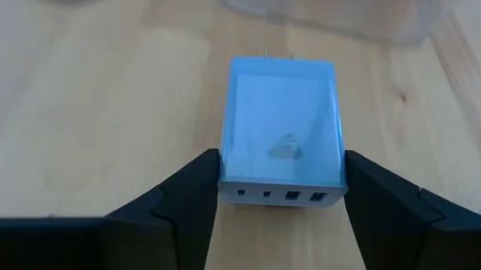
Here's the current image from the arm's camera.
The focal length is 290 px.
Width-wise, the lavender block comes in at 1.7 in.
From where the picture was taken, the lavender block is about 4.2 in away.
